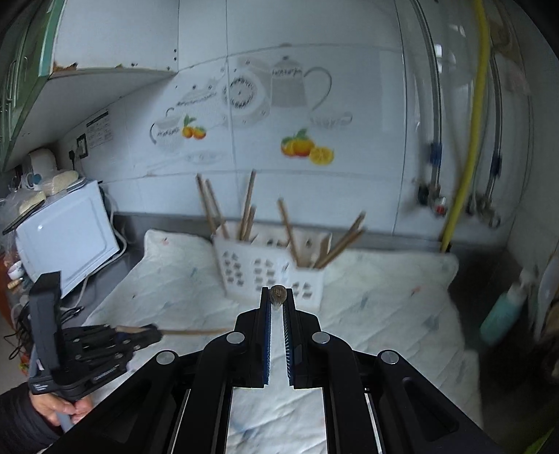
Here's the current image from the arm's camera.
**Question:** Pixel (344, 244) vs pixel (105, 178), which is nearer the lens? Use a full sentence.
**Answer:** In the comparison between pixel (344, 244) and pixel (105, 178), the closer to the camera is pixel (344, 244).

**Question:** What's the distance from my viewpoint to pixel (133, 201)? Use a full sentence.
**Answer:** In camera coordinates, pixel (133, 201) has a depth of 57.7 cm.

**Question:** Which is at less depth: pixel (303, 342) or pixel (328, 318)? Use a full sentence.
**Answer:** The nearer to the camera, of pixel (303, 342) and pixel (328, 318), is pixel (303, 342).

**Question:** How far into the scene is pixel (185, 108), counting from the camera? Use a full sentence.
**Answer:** The camera sees pixel (185, 108) at a depth of 41.1 cm.

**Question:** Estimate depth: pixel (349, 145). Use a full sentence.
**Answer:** The estimated depth of pixel (349, 145) from the camera is 37.2 cm.

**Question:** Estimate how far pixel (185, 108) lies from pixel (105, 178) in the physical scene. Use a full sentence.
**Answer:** The distance separating pixel (105, 178) and pixel (185, 108) is roughly 42.0 cm.

